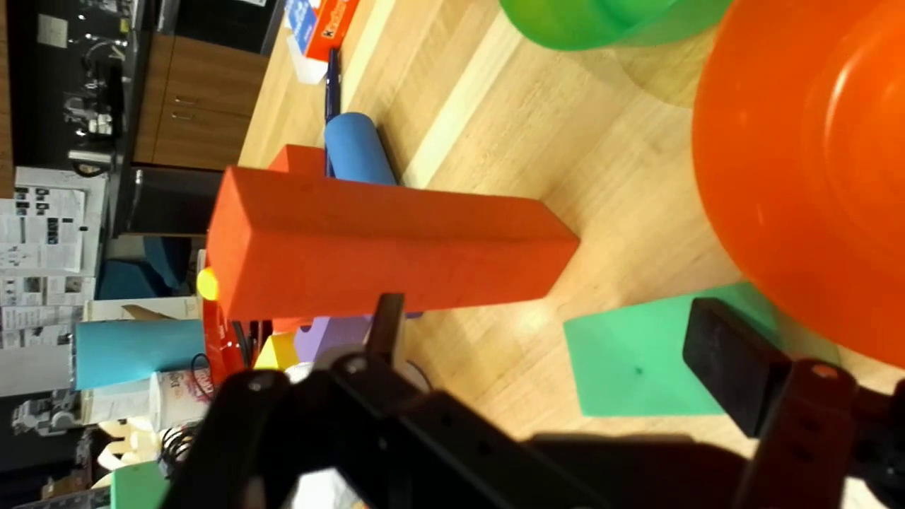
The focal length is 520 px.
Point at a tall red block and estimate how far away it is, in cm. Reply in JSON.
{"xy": [396, 248], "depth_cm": 17.3}
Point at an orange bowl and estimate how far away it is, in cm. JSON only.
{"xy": [799, 162], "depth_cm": 16.5}
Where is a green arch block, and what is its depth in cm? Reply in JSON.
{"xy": [629, 360], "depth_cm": 19.2}
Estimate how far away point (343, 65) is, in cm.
43.6
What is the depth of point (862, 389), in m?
0.116
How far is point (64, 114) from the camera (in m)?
3.192
